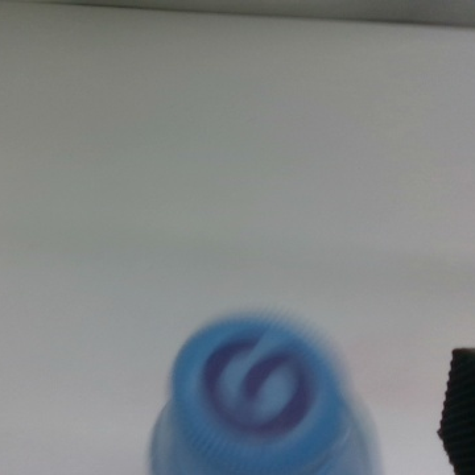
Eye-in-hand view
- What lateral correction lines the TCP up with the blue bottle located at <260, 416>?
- 0.8 cm to the right
